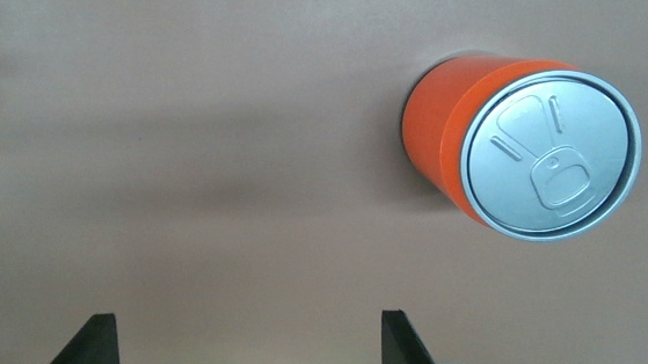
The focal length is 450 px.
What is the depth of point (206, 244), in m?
0.66
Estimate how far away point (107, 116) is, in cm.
62.0
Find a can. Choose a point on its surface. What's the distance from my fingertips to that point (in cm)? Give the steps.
Where the fingertips would meet: pixel (250, 318), depth ≈ 16.4 cm
Can: pixel (528, 142), depth ≈ 40.7 cm
Ahead = object depth - fingertip depth = 40.7 - 16.4 = 24.3 cm
Right of the fingertips ≈ 23.7 cm
Down from the fingertips ≈ -7.1 cm
Distance = √(ahead² + right² + down²) = √(24.3² + 23.7² + (-7.1)²) = 34.7 cm
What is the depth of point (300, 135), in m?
0.62
